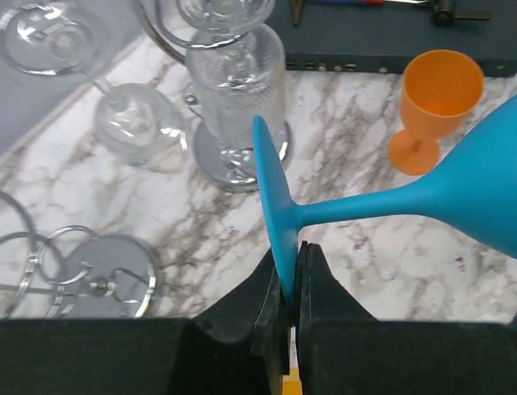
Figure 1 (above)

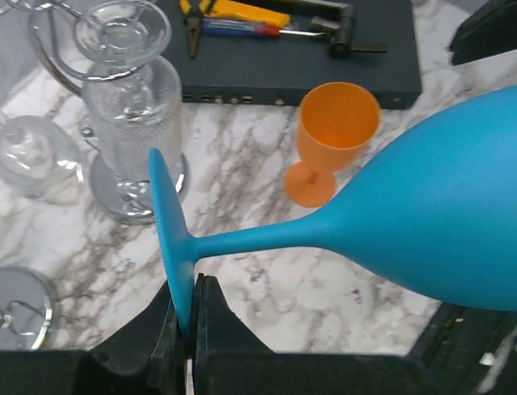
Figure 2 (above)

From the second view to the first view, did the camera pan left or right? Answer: left
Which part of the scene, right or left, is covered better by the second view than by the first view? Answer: right
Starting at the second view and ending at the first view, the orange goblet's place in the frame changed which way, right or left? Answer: right
